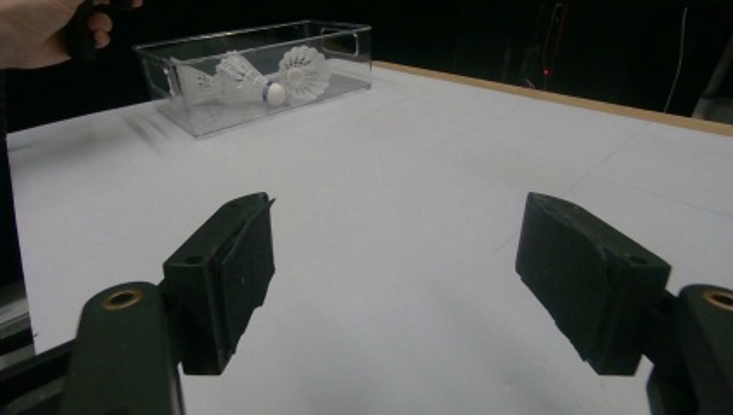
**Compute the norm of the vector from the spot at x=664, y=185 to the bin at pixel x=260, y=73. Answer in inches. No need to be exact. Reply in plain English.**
Measured in 3D, the distance from the spot at x=664, y=185 to the bin at pixel x=260, y=73 is 15 in.

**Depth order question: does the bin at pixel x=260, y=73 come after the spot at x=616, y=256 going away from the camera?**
yes

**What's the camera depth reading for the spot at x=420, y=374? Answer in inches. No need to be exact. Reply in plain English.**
The distance from the camera to the spot at x=420, y=374 comes out to 6 in.

